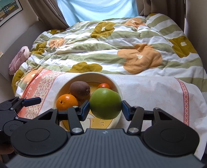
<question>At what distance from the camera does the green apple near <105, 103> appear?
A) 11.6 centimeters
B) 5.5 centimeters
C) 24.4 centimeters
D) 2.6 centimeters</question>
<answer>A) 11.6 centimeters</answer>
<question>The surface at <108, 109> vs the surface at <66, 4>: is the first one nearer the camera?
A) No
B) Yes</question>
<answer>B) Yes</answer>
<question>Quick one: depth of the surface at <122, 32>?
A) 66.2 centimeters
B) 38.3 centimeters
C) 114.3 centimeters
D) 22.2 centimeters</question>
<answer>A) 66.2 centimeters</answer>
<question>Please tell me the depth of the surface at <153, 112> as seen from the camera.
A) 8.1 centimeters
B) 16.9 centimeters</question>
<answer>A) 8.1 centimeters</answer>
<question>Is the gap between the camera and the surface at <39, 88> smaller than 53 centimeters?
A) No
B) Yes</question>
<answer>B) Yes</answer>
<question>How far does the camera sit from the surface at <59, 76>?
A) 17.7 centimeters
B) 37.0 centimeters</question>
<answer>B) 37.0 centimeters</answer>
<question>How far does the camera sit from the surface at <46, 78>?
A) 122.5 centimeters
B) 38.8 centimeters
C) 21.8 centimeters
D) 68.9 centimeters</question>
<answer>B) 38.8 centimeters</answer>
